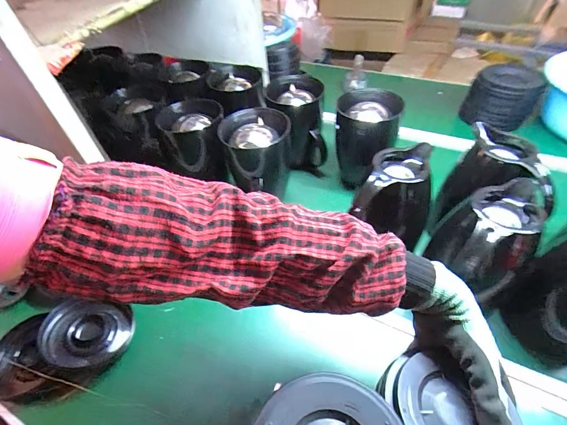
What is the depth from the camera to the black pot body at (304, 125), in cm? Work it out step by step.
Edges: (294, 74), (298, 169)
Actual span parallel to the image plane: about 21.8 cm
Apparent span = sqrt((298 - 294)^2 + (169 - 74)^2) = 95 px
Focal length: about 300 px
Distance = focal length * actual span / apparent span = 300 * 21.8 / 95 = 68.8 cm
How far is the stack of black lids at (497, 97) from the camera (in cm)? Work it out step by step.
Edges: (520, 64), (489, 125)
Actual span parallel to the image plane: about 16.9 cm
Apparent span = sqrt((520 - 489)^2 + (125 - 64)^2) = 68 px
Distance = focal length * actual span / apparent span = 300 * 16.9 / 68 = 74.6 cm
